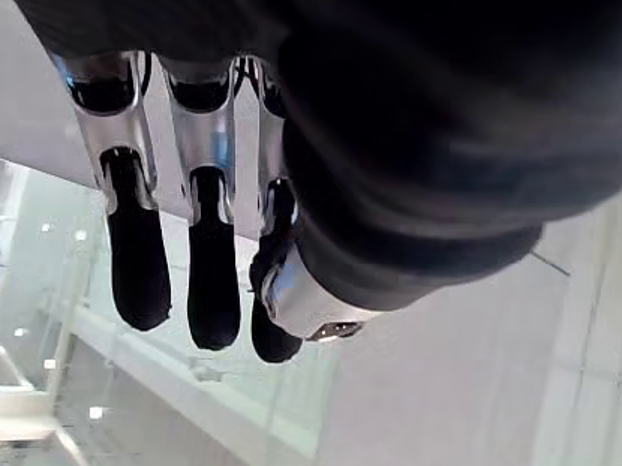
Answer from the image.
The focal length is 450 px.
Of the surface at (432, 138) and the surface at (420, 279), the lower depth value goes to the surface at (432, 138).
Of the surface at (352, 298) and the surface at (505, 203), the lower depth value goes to the surface at (505, 203).
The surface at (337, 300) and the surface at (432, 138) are 43 mm apart.
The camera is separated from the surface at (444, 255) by 70 mm.
